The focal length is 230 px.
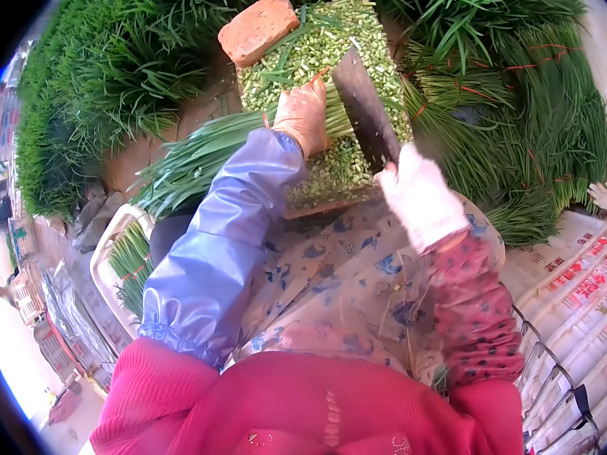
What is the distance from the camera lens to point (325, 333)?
12.26 inches

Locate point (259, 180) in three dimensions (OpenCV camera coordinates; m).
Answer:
(-0.050, -0.054, 0.260)

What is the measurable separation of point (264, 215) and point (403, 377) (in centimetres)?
26.1

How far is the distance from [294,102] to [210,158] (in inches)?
6.59

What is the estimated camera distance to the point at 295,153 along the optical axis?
0.898 feet

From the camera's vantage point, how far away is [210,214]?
0.255 metres

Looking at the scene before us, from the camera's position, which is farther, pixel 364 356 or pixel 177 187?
pixel 177 187

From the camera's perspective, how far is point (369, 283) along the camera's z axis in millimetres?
367

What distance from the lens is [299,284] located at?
0.454 m

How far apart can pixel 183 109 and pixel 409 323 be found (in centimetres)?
93.4

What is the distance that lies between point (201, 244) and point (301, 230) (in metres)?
0.490

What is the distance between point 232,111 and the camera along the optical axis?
0.689 m

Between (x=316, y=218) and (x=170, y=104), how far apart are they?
696 mm

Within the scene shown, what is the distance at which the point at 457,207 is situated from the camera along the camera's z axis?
227mm

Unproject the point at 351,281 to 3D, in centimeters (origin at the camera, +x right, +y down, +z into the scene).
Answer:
(8.1, 9.3, 38.3)

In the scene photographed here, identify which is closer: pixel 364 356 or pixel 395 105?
pixel 364 356

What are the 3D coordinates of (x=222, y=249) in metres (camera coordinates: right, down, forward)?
(-0.085, 0.023, 0.235)

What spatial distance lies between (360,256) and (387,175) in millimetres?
171

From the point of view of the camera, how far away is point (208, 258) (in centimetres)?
22.3

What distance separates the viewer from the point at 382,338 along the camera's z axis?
346 mm
